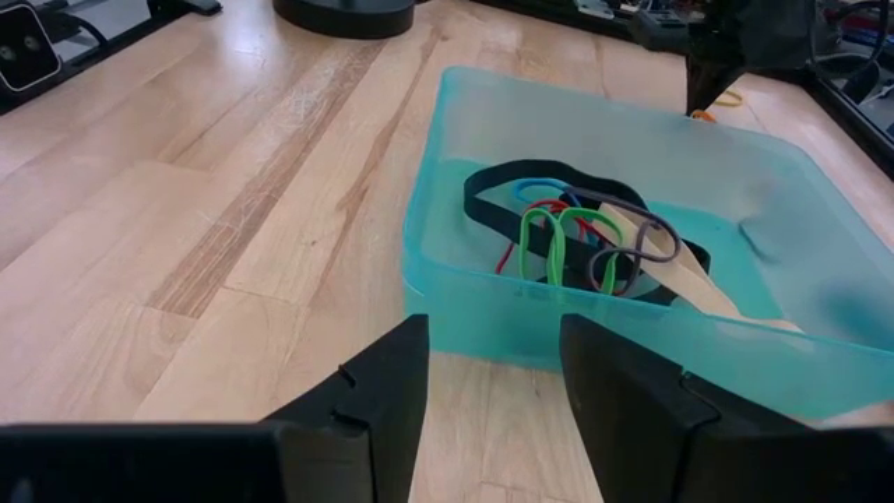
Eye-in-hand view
How far does the hand need to go straight ahead to be even with the shallow translucent teal plastic bin at [724, 179]?
Approximately 23.6 centimeters.
so is the shallow translucent teal plastic bin at [724, 179] left of the tool tip or what
(yes/no)
No
